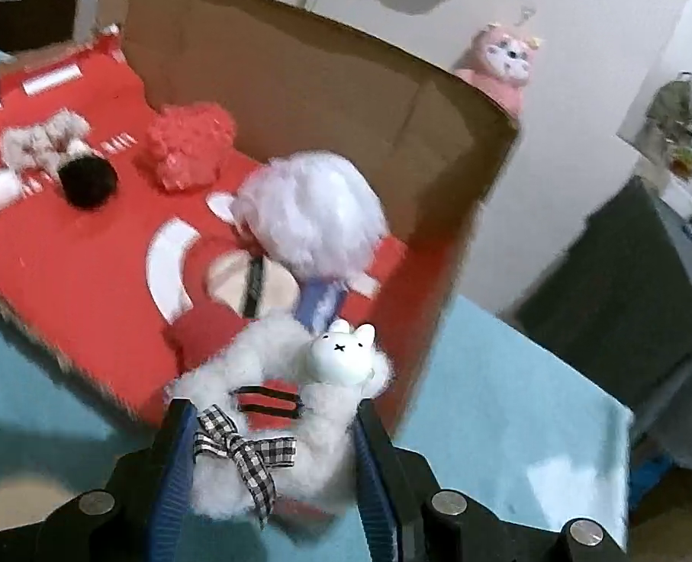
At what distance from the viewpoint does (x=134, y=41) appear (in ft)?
1.19

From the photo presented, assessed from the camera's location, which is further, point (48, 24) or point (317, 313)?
point (48, 24)

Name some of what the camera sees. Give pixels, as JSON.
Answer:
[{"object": "fluffy white plush ring", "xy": [280, 417]}]

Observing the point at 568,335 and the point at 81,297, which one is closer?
the point at 81,297

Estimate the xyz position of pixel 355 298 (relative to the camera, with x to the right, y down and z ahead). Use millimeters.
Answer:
(7, 11, 311)

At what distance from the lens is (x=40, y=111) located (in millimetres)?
299

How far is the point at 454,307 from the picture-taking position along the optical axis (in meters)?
0.35

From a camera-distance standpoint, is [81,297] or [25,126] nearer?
[81,297]

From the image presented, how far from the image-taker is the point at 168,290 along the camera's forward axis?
25.2 cm

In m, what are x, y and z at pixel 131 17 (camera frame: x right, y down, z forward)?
(-0.185, -0.246, 0.349)

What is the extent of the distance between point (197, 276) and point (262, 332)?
0.514 ft

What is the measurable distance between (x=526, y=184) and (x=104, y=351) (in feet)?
3.75

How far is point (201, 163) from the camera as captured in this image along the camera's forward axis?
1.017 ft

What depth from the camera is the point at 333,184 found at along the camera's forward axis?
0.907ft

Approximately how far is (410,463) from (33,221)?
26.9cm

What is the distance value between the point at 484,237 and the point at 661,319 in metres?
0.68

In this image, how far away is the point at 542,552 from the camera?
0.07m

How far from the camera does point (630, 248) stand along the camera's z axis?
0.85m
